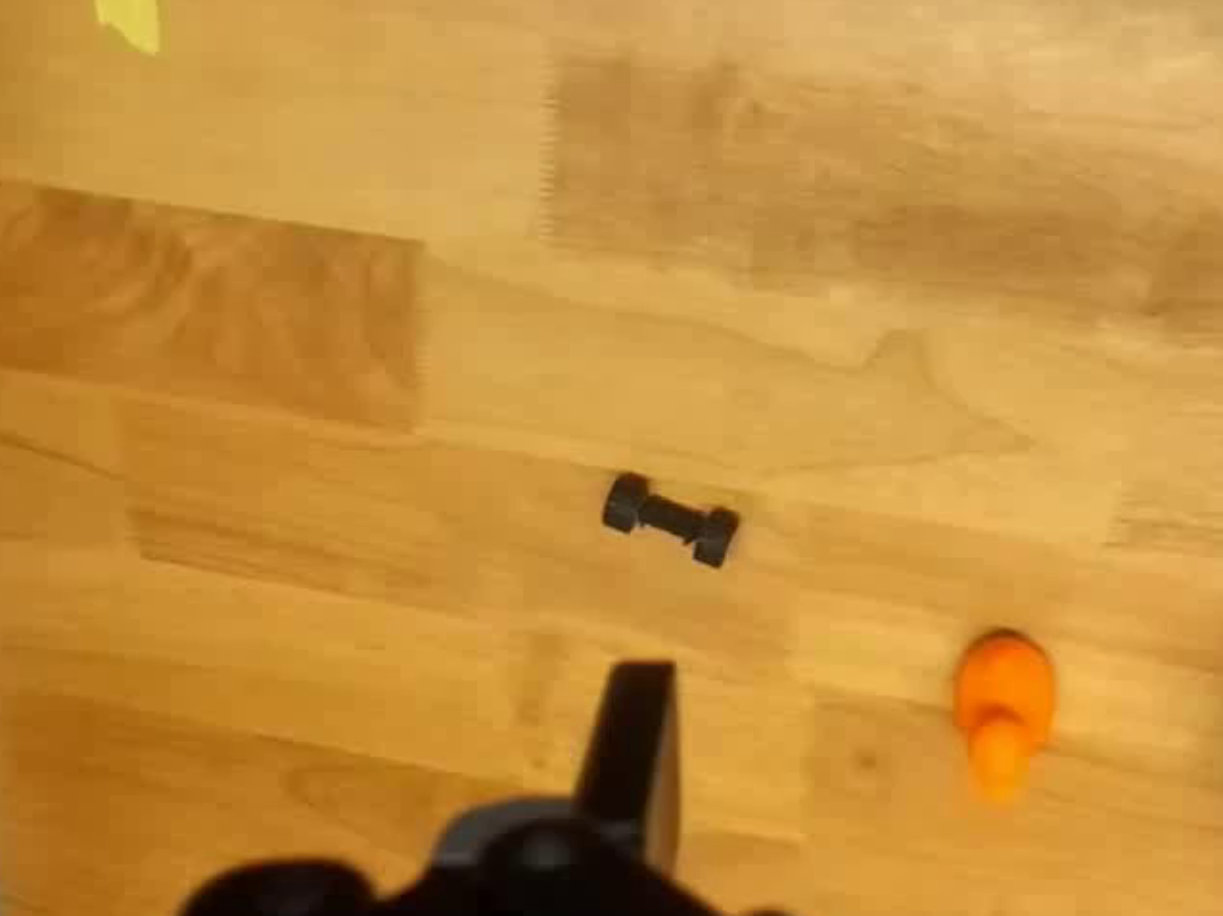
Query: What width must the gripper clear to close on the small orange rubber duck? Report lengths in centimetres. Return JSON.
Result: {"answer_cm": 3.5}
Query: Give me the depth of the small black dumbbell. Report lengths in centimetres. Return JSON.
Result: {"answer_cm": 53.4}
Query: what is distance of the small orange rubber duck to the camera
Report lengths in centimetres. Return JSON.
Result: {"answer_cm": 51.9}
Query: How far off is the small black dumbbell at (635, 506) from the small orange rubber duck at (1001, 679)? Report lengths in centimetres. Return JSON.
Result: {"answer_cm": 15.2}
